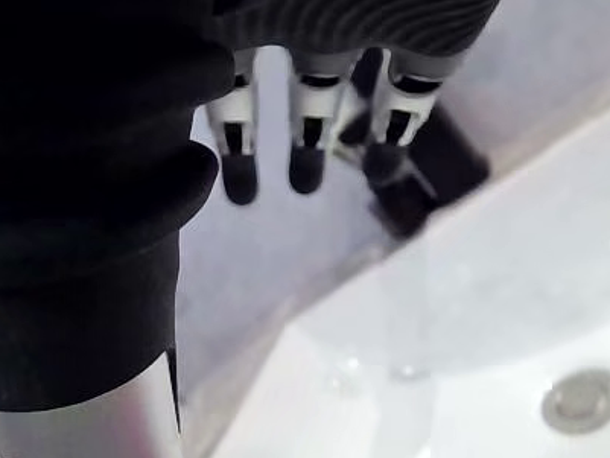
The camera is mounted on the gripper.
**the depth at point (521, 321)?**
Roughly 14.3 inches.

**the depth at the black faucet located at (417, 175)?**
Roughly 16.8 inches.

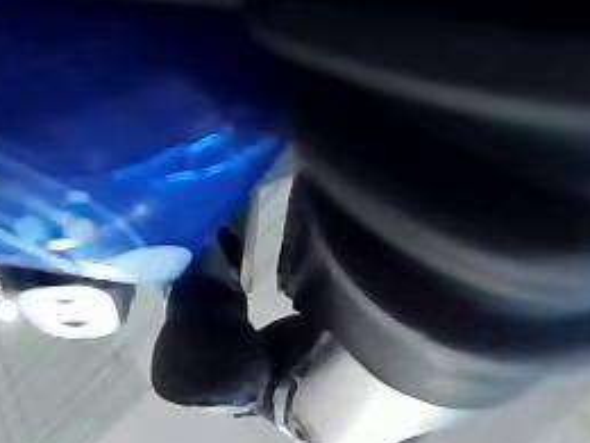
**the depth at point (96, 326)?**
Roughly 5.8 inches.

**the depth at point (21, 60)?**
Roughly 3.0 inches.

